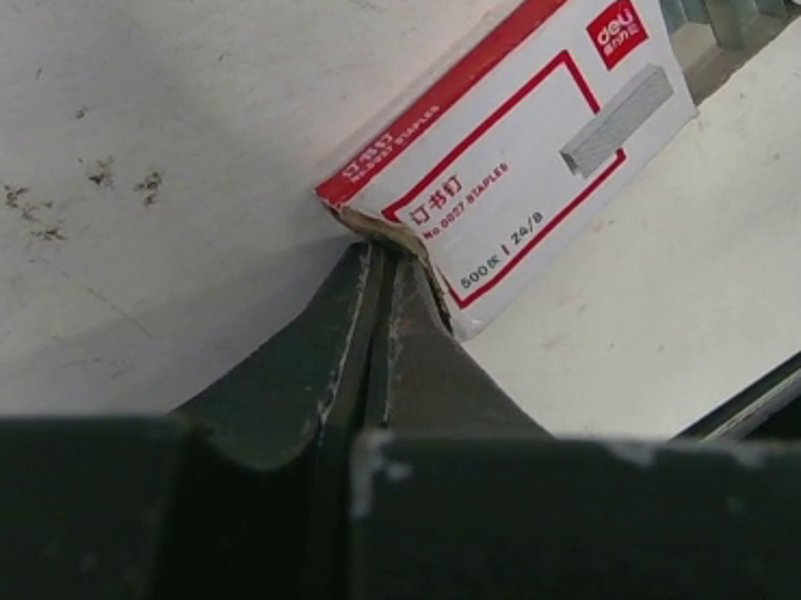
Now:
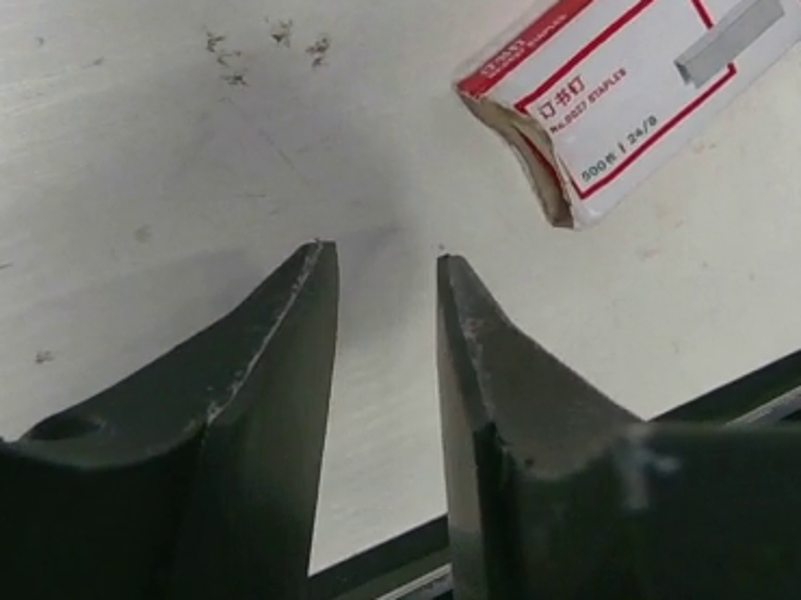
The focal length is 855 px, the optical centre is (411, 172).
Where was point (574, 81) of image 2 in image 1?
[450, 180]
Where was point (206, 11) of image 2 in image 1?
[0, 161]
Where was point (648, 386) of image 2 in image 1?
hidden
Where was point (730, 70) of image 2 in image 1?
[619, 156]
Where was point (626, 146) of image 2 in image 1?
[510, 247]
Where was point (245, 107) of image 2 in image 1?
[64, 263]
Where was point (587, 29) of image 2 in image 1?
[464, 128]
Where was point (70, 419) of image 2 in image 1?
on the gripper
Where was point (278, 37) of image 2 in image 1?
[97, 179]
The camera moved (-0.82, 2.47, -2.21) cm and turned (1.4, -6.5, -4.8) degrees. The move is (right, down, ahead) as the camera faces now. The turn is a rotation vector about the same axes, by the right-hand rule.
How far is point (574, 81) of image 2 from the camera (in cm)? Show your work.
In image 1: (450, 180)
Lens distortion: small
With the camera's turn undone = (450, 180) rotated by (-1.4, 6.5, 4.8) degrees = (546, 208)
Disparity in y = 208 - 81 = 127 px
Pixels from centre = 208 - 172 = 36 px
Depth = (focal length · move down - pixels from centre · move ahead) / disparity = (855 · 2.47 - 36 · (-2.21)) / 127 = (2111.85 - (-79.56)) / 127 = 2191.41 / 127 = 17.3 cm
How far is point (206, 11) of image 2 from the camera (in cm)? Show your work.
In image 1: (0, 161)
Lens distortion: small
With the camera's turn undone = (0, 161) rotated by (-1.4, 6.5, 4.8) degrees = (115, 153)
Disparity in y = 153 - 11 = 142 px
Pixels from centre = 153 - 172 = -19 px
Depth = (focal length · move down - pixels from centre · move ahead) / disparity = (855 · 2.47 - (-19) · (-2.21)) / 142 = (2111.85 - 41.99) / 142 = 2069.86 / 142 = 14.6 cm
